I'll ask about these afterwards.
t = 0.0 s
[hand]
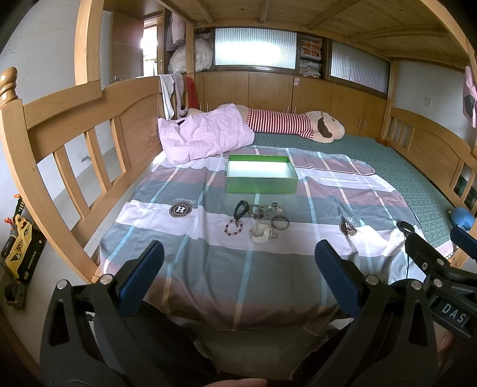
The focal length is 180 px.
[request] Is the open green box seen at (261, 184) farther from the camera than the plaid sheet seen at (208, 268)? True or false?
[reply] True
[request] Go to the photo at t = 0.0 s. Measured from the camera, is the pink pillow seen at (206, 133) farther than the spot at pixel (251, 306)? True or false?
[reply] True
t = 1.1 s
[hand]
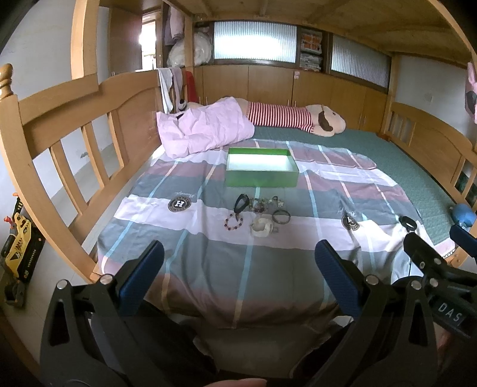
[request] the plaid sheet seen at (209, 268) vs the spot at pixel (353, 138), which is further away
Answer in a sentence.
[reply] Looking at the plaid sheet seen at (209, 268) and the spot at pixel (353, 138), the one further back is the spot at pixel (353, 138).
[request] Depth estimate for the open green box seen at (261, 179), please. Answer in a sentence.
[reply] The open green box seen at (261, 179) appears at a camera distance of 671 millimeters.
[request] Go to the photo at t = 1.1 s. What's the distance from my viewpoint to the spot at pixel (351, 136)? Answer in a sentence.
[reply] The spot at pixel (351, 136) is at a depth of 1272 millimeters.
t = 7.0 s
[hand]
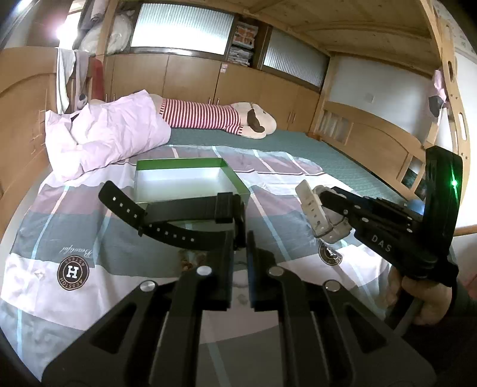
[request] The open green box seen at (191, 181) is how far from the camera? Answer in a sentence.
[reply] The open green box seen at (191, 181) sits 558 millimeters from the camera.
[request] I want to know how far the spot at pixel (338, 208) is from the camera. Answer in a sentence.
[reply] The distance between the lens and the spot at pixel (338, 208) is 170 millimeters.
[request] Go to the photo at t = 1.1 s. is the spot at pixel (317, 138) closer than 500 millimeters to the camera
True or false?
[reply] False
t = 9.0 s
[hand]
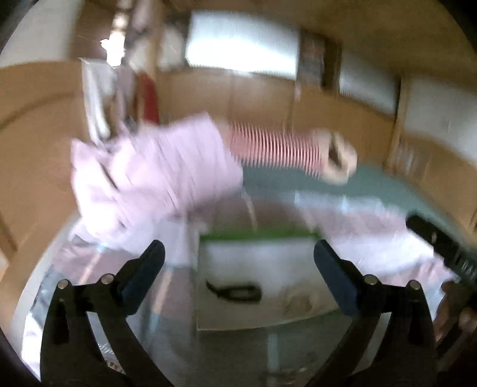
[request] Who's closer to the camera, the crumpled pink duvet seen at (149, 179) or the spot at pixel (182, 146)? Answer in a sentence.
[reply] In this photo, of the crumpled pink duvet seen at (149, 179) and the spot at pixel (182, 146), the one closer to the camera is the crumpled pink duvet seen at (149, 179).
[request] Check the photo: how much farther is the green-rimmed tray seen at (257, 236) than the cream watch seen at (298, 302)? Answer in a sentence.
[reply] Subtracting the depth of the cream watch seen at (298, 302) from that of the green-rimmed tray seen at (257, 236) gives 91 millimeters.
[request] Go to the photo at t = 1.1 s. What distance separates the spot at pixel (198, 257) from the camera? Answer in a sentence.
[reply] Seen from the camera, the spot at pixel (198, 257) lies at a depth of 433 millimeters.
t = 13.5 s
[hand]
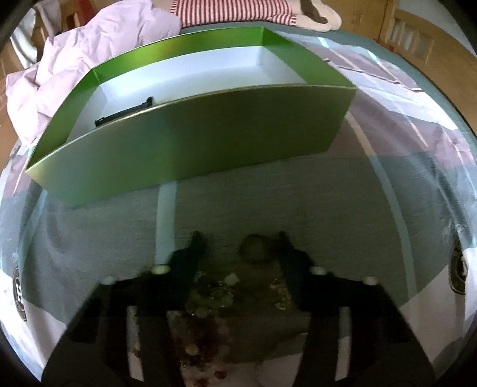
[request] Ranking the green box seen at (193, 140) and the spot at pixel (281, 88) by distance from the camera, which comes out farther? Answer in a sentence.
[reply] Of the green box seen at (193, 140) and the spot at pixel (281, 88), the one sitting further away is the green box seen at (193, 140).
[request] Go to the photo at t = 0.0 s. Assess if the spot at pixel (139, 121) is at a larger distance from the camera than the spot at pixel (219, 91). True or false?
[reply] False
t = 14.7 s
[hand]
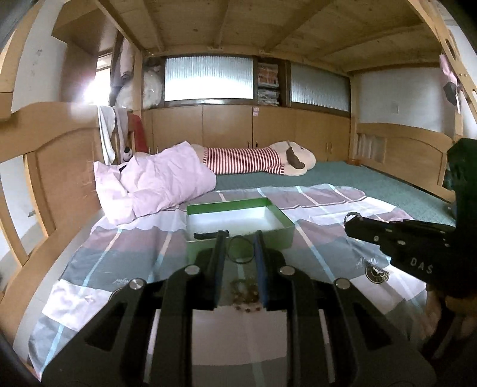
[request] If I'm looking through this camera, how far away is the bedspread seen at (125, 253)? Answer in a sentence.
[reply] Relative to the camera, the bedspread seen at (125, 253) sits at a depth of 418 millimeters.
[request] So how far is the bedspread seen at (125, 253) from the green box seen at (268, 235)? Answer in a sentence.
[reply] The bedspread seen at (125, 253) and the green box seen at (268, 235) are 395 millimeters apart.
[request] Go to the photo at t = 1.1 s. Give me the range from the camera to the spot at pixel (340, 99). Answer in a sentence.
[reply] The camera sees the spot at pixel (340, 99) at a depth of 1348 millimeters.
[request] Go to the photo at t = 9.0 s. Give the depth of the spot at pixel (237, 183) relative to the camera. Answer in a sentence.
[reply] Looking through the camera, the spot at pixel (237, 183) is about 624 millimeters away.
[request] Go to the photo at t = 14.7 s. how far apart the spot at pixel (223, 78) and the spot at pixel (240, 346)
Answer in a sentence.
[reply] The 3D distance between the spot at pixel (223, 78) and the spot at pixel (240, 346) comes to 1543 millimeters.
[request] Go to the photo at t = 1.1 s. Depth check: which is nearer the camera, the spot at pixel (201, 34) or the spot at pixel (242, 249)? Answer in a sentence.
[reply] In the depth comparison of the spot at pixel (201, 34) and the spot at pixel (242, 249), the closer one is the spot at pixel (242, 249).
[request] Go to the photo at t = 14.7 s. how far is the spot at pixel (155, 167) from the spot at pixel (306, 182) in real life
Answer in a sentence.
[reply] The actual distance between the spot at pixel (306, 182) and the spot at pixel (155, 167) is close to 802 millimeters.
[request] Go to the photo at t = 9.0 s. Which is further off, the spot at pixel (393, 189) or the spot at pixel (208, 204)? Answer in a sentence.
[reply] Between the spot at pixel (208, 204) and the spot at pixel (393, 189), the one that lies farther from the camera is the spot at pixel (393, 189).
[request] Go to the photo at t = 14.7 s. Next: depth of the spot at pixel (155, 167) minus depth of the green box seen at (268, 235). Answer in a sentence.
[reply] From the camera, the spot at pixel (155, 167) is more distant than the green box seen at (268, 235) by 289 millimeters.
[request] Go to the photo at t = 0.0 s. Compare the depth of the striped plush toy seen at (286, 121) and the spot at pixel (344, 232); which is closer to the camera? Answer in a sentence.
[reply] For the striped plush toy seen at (286, 121) versus the spot at pixel (344, 232), closer to the camera is the spot at pixel (344, 232).
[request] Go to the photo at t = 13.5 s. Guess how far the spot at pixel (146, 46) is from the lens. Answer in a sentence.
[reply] The spot at pixel (146, 46) has a depth from the camera of 174 millimeters.
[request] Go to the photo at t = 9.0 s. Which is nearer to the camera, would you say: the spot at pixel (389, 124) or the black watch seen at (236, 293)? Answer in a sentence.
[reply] For the spot at pixel (389, 124) versus the black watch seen at (236, 293), closer to the camera is the black watch seen at (236, 293).
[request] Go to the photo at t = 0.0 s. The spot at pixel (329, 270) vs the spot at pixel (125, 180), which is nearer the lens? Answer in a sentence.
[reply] Comparing how far the spot at pixel (329, 270) and the spot at pixel (125, 180) are from the camera, the nearer is the spot at pixel (329, 270).
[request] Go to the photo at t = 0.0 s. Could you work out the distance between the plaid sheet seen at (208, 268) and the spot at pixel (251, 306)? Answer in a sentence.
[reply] The distance from the plaid sheet seen at (208, 268) to the spot at pixel (251, 306) is 146 millimeters.
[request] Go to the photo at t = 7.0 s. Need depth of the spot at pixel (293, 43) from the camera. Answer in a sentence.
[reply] Judging by eye, the spot at pixel (293, 43) is 1180 millimeters from the camera.
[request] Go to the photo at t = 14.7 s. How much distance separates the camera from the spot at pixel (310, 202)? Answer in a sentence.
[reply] The camera sees the spot at pixel (310, 202) at a depth of 747 millimeters.
